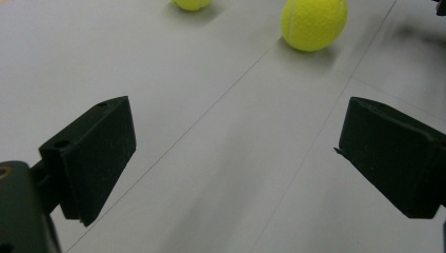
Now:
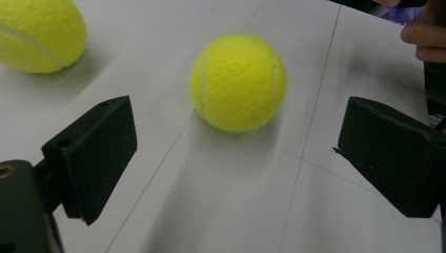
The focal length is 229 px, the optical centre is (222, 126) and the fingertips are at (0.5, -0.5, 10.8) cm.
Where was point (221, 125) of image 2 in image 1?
[297, 47]
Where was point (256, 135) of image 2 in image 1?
[319, 57]
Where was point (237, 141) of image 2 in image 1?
[304, 60]
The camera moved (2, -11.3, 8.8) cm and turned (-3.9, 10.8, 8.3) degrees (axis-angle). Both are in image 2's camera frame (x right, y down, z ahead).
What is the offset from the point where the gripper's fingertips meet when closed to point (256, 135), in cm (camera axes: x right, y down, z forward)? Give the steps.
In image 1: (319, 57)
Lens distortion: small
Corrected for the turn = (319, 57) rotated by (3.9, -10.8, -8.3) degrees = (262, 34)
Parallax in y = 34 - 135 = -101 px
Pixels from centre = 34 - 126 = -92 px
Depth = (focal length × move down - pixels from centre × move ahead) / parallax = (229 × (-11.3) - (-92) × 8.8) / (-101) = (-2587.7 - (-809.6)) / (-101) = -1778.1 / (-101) = 17.6 cm
Right of the camera = (x - centre x) × depth / focal length = (256 - 222) × 17.6 / 229 = 2.6 cm
Down from the camera = (y - centre y) × depth / focal length = (135 - 126) × 17.6 / 229 = 0.7 cm
From the fingertips = (right, down, depth) - fingertips = (2.6, 0.7, 17.6) - (0.5, -0.5, 10.8) = (2.1, 1.2, 6.8) cm
If I closed now, would that point be between the fingertips? no
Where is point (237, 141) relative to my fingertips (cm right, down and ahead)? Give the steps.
In image 1: (304, 60)
Lens distortion: small
Corrected for the turn = (304, 60) rotated by (3.9, -10.8, -8.3) degrees = (248, 38)
Parallax in y = 38 - 141 = -103 px
Pixels from centre = 38 - 126 = -88 px
Depth = (focal length × move down - pixels from centre × move ahead) / parallax = (229 × (-11.3) - (-88) × 8.8) / (-103) = (-2587.7 - (-774.4)) / (-103) = -1813.3 / (-103) = 17.6 cm
Right of the camera = (x - centre x) × depth / focal length = (237 - 222) × 17.6 / 229 = 1.2 cm
Down from the camera = (y - centre y) × depth / focal length = (141 - 126) × 17.6 / 229 = 1.2 cm
From the fingertips = (right, down, depth) - fingertips = (1.2, 1.2, 17.6) - (0.5, -0.5, 10.8) = (0.7, 1.7, 6.8) cm
If I closed now, would that point be between the fingertips? no
